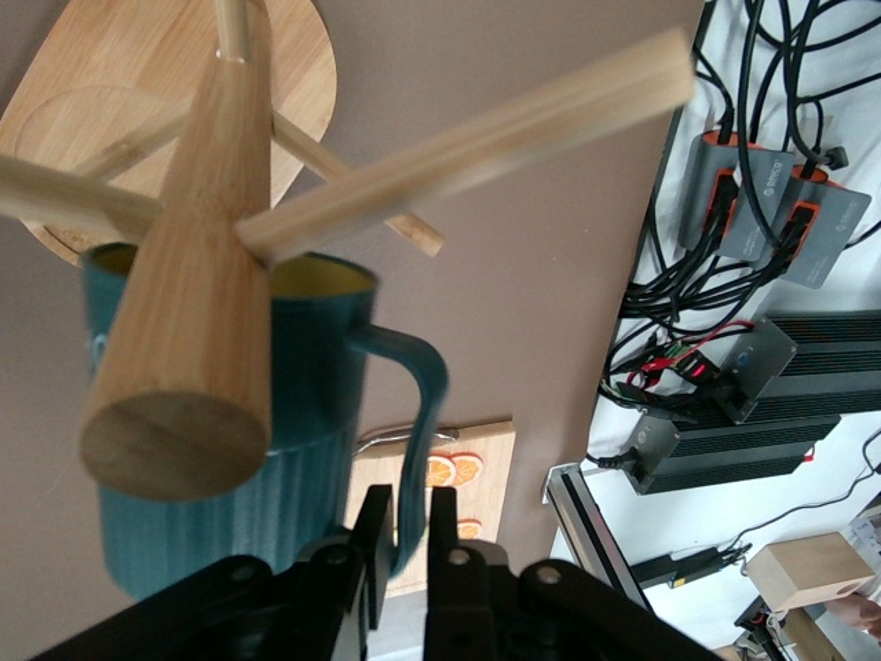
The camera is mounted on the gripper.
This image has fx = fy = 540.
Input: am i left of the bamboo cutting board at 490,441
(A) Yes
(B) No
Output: (A) Yes
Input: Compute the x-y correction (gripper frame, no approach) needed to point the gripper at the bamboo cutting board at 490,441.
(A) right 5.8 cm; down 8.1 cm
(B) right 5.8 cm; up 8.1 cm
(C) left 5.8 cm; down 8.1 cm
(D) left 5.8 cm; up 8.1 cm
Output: (A) right 5.8 cm; down 8.1 cm
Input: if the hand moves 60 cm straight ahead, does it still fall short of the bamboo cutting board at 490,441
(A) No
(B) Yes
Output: (A) No
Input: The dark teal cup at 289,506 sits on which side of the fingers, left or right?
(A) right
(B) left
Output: (B) left
